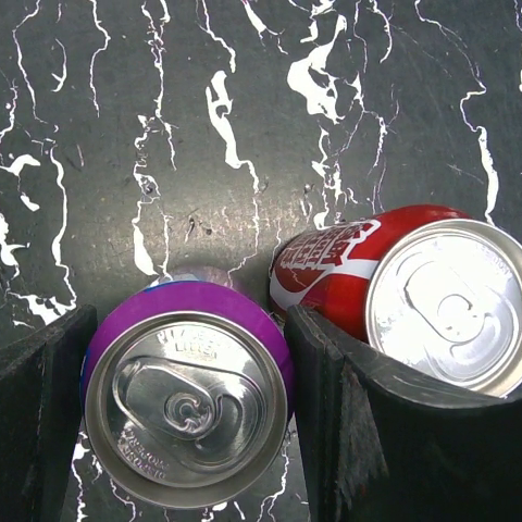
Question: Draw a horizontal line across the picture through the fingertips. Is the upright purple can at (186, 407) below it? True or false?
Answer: true

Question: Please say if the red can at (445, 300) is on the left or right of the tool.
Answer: right

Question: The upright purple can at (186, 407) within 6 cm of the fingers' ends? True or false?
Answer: true

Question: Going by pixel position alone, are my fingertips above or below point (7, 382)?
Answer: above

